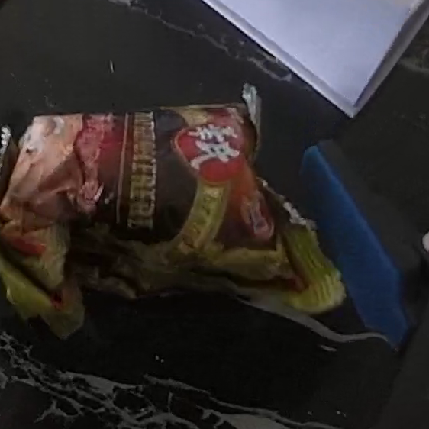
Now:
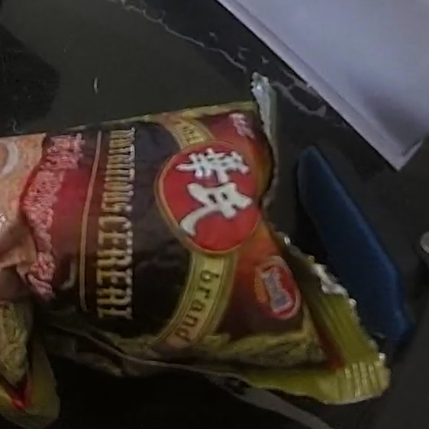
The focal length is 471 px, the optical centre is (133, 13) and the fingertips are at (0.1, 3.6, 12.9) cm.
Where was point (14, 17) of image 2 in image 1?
[38, 20]
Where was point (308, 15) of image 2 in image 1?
[272, 2]
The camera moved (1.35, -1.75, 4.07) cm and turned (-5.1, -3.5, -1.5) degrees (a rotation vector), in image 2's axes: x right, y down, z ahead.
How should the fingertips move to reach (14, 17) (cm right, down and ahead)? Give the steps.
Same point in image 1: (38, 20)
Lens distortion: small
Corrected for the turn = (38, 20) rotated by (5.1, 3.5, 1.5) degrees = (68, -24)
Disparity in x = 68 - 14 = 54 px
Pixels from centre = 68 - 133 = -65 px
Depth = (focal length × move right - pixels from centre × move ahead) / disparity = (471 × 1.35 - (-65) × 4.07) / 54 = (635.85 - (-264.55)) / 54 = 900.4 / 54 = 16.7 cm
Right of the camera = (x - centre x) × depth / focal length = (14 - 133) × 16.7 / 471 = -4.2 cm
Down from the camera = (y - centre y) × depth / focal length = (17 - 13) × 16.7 / 471 = 0.1 cm
Offset = (right, down, depth) - fingertips = (-4.2, 0.1, 16.7) - (0.1, 3.6, 12.9) = (-4.3, -3.5, 3.8) cm
Between the fingers? no
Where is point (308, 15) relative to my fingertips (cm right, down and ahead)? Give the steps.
Same point in image 1: (272, 2)
Lens distortion: small
Corrected for the turn = (272, 2) rotated by (5.1, 3.5, 1.5) degrees = (306, -37)
Disparity in y = -37 - 15 = -52 px
Pixels from centre = -37 - 13 = -50 px
Depth = (focal length × move down - pixels from centre × move ahead) / disparity = (471 × (-1.75) - (-50) × 4.07) / (-52) = (-824.25 - (-203.5)) / (-52) = -620.75 / (-52) = 11.9 cm
Right of the camera ≈ 4.7 cm
Down from the camera ≈ 0.1 cm
Offset = (right, down, depth) - fingertips = (4.7, 0.1, 11.9) - (0.1, 3.6, 12.9) = (4.6, -3.5, -1.0) cm
Between the fingers? no
